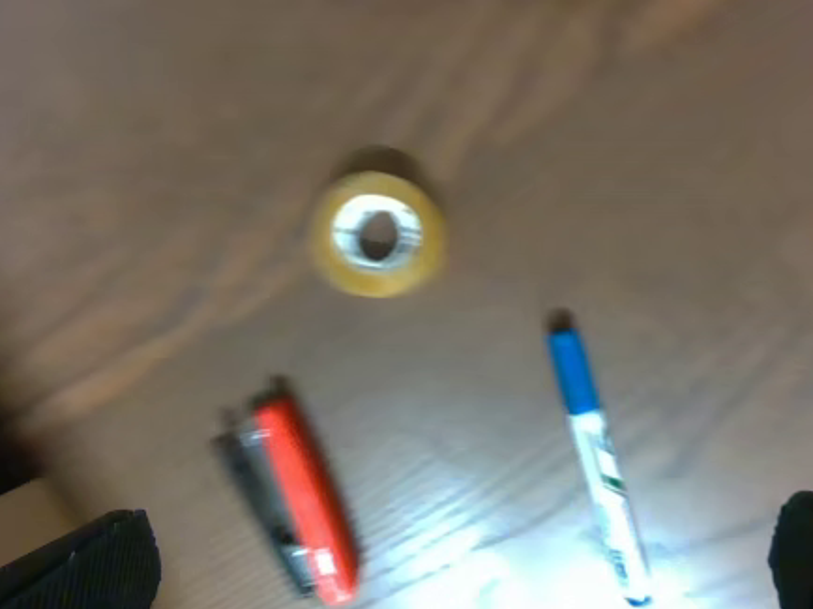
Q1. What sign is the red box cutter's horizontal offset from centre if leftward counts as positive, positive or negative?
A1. Positive.

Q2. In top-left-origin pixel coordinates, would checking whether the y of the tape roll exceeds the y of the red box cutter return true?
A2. No.

